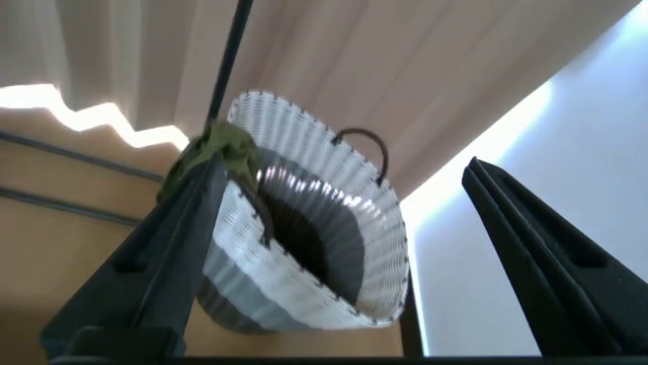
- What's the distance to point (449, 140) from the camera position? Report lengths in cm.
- 112.2 centimetres
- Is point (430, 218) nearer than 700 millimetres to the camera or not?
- no
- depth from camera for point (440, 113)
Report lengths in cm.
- 103.2 centimetres
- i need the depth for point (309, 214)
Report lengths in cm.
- 91.0 centimetres
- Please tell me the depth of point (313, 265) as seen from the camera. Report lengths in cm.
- 90.6 centimetres
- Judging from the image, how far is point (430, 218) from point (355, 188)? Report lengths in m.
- 0.494 metres
